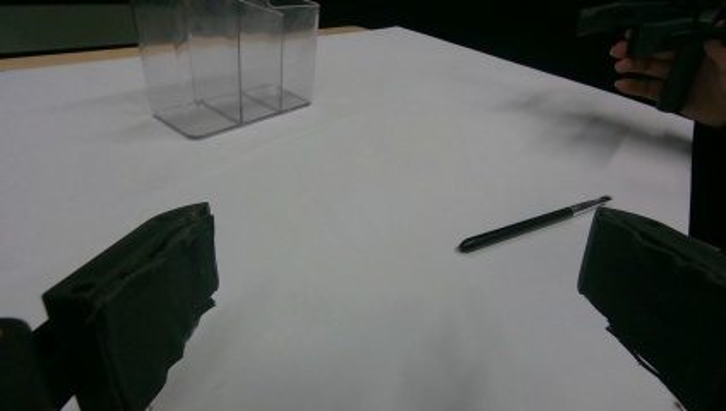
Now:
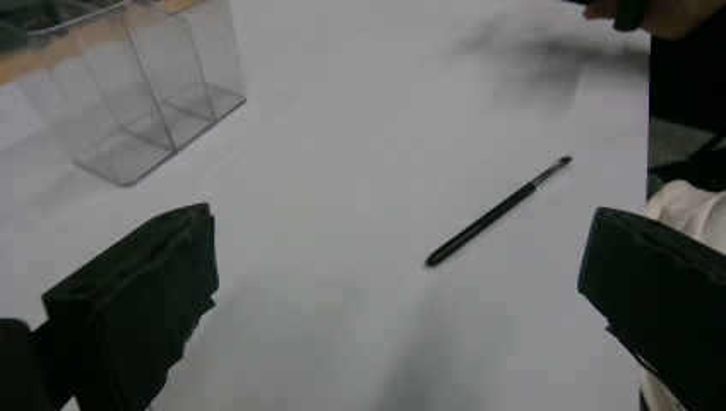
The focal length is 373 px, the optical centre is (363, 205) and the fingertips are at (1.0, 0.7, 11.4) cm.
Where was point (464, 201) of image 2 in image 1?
[501, 209]
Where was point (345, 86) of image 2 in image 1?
[399, 111]
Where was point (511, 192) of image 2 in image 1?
[549, 211]
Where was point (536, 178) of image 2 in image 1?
[575, 206]
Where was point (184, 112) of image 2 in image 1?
[255, 101]
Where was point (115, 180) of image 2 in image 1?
[184, 132]
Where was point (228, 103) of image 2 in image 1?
[294, 102]
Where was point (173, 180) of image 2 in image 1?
[233, 143]
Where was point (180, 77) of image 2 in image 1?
[261, 79]
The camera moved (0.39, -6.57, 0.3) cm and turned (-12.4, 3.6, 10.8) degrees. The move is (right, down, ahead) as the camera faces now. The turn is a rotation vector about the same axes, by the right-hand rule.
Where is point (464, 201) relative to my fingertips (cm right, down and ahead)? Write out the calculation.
Same point in image 1: (501, 209)
Lens distortion: small
Corrected for the turn = (501, 209) rotated by (12.4, -3.6, -10.8) degrees = (469, 104)
Parallax in y = 104 - 201 = -97 px
Pixels from centre = 104 - 205 = -101 px
Depth = (focal length × move down - pixels from centre × move ahead) / parallax = (373 × (-6.57) - (-101) × 0.3) / (-97) = (-2450.61 - (-30.3)) / (-97) = -2420.31 / (-97) = 25.0 cm
Right of the camera = (x - centre x) × depth / focal length = (464 - 363) × 25.0 / 373 = 6.8 cm
Down from the camera = (y - centre y) × depth / focal length = (201 - 205) × 25.0 / 373 = -0.3 cm
From the fingertips = (right, down, depth) - fingertips = (6.8, -0.3, 25.0) - (1.0, 0.7, 11.4) = (5.8, -1.0, 13.6) cm
Between the fingers? no
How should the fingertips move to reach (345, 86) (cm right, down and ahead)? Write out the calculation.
Same point in image 1: (399, 111)
Lens distortion: small
Corrected for the turn = (399, 111) rotated by (12.4, -3.6, -10.8) degrees = (350, 16)
Parallax in y = 16 - 86 = -70 px
Pixels from centre = 16 - 205 = -189 px
Depth = (focal length × move down - pixels from centre × move ahead) / parallax = (373 × (-6.57) - (-189) × 0.3) / (-70) = (-2450.61 - (-56.7)) / (-70) = -2393.91 / (-70) = 34.2 cm
Right of the camera = (x - centre x) × depth / focal length = (345 - 363) × 34.2 / 373 = -1.7 cm
Down from the camera = (y - centre y) × depth / focal length = (86 - 205) × 34.2 / 373 = -10.9 cm
From the fingertips = (right, down, depth) - fingertips = (-1.7, -10.9, 34.2) - (1.0, 0.7, 11.4) = (-2.7, -11.6, 22.8) cm
Between the fingers? no
